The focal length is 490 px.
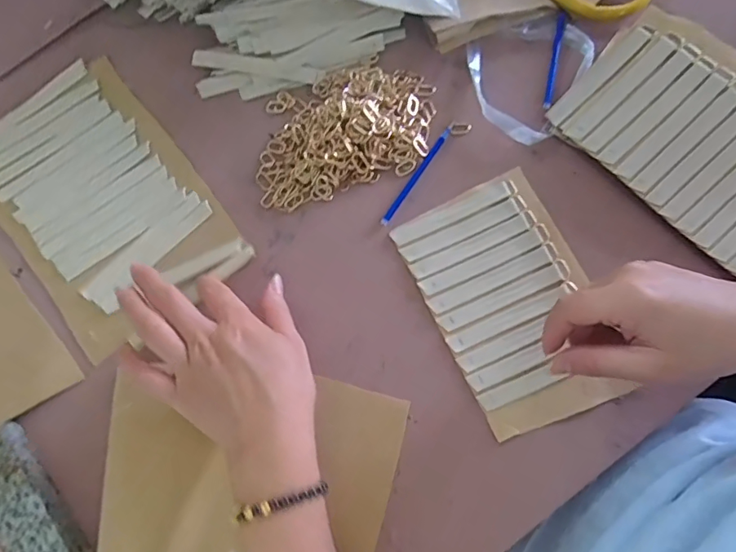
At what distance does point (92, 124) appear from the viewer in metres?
0.43

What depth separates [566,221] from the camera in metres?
0.39

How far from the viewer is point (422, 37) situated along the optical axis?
0.44 metres

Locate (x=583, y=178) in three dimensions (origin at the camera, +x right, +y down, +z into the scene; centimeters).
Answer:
(17.1, -7.6, 39.3)

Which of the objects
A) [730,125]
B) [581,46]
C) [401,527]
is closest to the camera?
[401,527]

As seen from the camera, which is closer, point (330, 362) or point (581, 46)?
point (330, 362)

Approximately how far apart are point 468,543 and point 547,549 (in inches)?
2.60

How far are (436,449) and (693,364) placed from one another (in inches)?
6.74

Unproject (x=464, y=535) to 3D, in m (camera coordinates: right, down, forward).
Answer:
(0.067, 0.181, 0.329)

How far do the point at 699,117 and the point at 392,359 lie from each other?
294 millimetres

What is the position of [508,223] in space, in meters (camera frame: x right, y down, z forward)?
(0.111, -0.041, 0.390)

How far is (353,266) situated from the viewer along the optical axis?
15.25 inches

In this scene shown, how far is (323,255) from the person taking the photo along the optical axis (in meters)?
0.39

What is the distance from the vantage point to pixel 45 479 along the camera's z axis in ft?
1.13

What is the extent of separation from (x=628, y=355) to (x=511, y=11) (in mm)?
307

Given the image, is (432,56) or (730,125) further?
(432,56)

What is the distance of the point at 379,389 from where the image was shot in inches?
14.15

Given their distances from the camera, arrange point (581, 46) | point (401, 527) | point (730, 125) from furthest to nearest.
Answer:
point (581, 46)
point (730, 125)
point (401, 527)

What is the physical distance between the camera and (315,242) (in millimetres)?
396

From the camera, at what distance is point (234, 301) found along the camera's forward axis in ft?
1.10

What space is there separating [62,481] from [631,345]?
0.40 metres

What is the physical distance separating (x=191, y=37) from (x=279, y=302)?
0.863 feet
